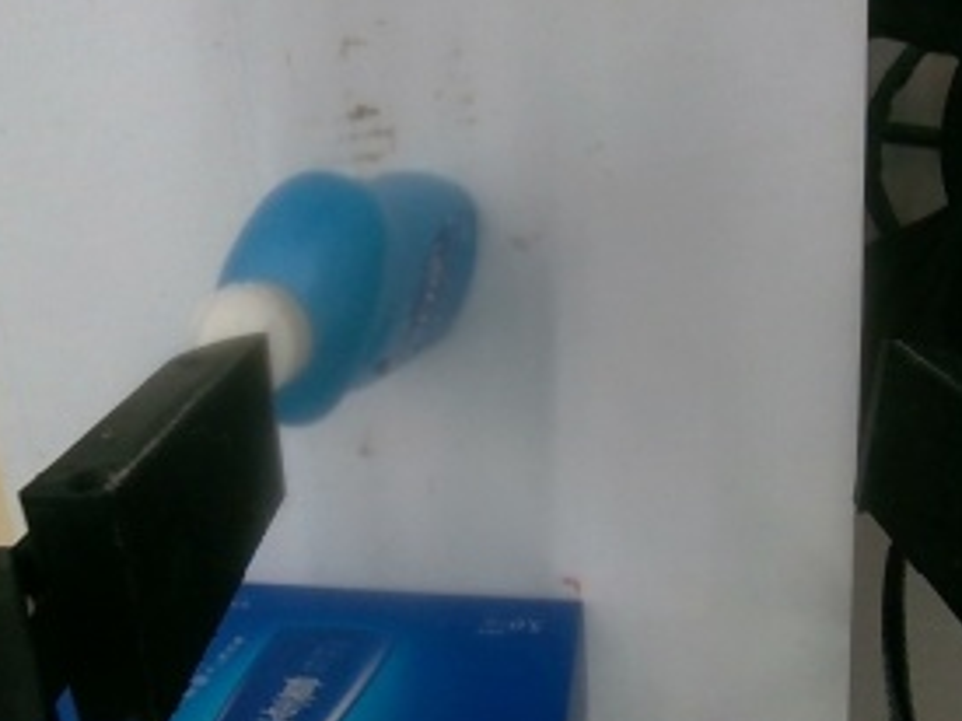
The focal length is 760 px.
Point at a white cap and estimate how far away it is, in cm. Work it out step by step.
Position in the image: (250, 309)
Endpoints: (211, 301), (310, 355)
Apparent size = √((310 - 211)² + (355 - 301)²) = 113 px
Actual size ≈ 3.1 cm
Distance from the camera = focal length × actual size / apparent size = 760 × 3.1 / 113 = 20.8 cm
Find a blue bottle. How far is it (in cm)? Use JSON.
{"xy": [348, 274], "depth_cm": 23.6}
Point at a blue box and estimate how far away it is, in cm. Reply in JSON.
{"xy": [355, 680], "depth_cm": 36.2}
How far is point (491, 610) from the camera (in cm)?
41.6
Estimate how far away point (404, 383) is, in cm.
41.3
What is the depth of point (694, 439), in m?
0.391
